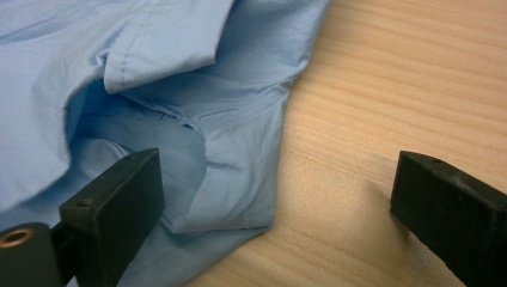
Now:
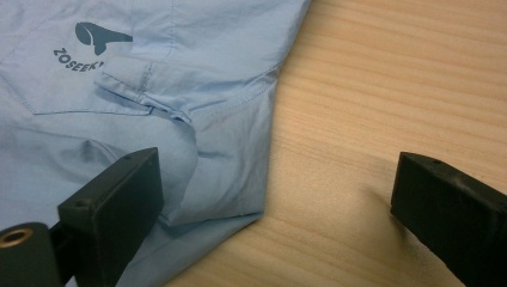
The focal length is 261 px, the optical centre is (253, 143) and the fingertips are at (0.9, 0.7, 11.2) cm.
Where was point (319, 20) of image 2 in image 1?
[338, 25]
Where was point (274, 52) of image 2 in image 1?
[291, 58]
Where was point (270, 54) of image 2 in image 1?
[287, 61]
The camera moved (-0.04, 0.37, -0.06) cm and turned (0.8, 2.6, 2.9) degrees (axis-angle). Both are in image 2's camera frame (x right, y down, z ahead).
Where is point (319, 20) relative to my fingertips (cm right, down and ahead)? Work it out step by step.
Same point in image 1: (338, 25)
Lens distortion: small
Corrected for the turn = (338, 25) rotated by (-0.8, -2.6, -2.9) degrees = (319, 27)
Disparity in y = 27 − 20 = 7 px, too small to triangulate
Depth ≈ 15.3 cm
Right of the camera = (x − centre x) × depth / focal length = (319 − 253) × 15.3 / 261 = 3.9 cm
Down from the camera = (y − centre y) × depth / focal length = (20 − 143) × 15.3 / 261 = -7.2 cm
From the fingertips = (right, down, depth) − fingertips = (3.9, -7.2, 15.3) − (0.9, 0.7, 11.2) = (3.0, -7.9, 4.1) cm
Between the fingers? no
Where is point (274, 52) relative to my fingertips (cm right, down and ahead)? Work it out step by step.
Same point in image 1: (291, 58)
Lens distortion: small
Corrected for the turn = (291, 58) rotated by (-0.8, -2.6, -2.9) degrees = (275, 61)
Disparity in y = 61 − 52 = 9 px, too small to triangulate
Depth ≈ 11.8 cm
Right of the camera = (x − centre x) × depth / focal length = (274 − 253) × 11.8 / 261 = 0.9 cm
Down from the camera = (y − centre y) × depth / focal length = (52 − 143) × 11.8 / 261 = -4.1 cm
From the fingertips = (right, down, depth) − fingertips = (0.9, -4.1, 11.8) − (0.9, 0.7, 11.2) = (0.0, -4.8, 0.6) cm
Between the fingers? no
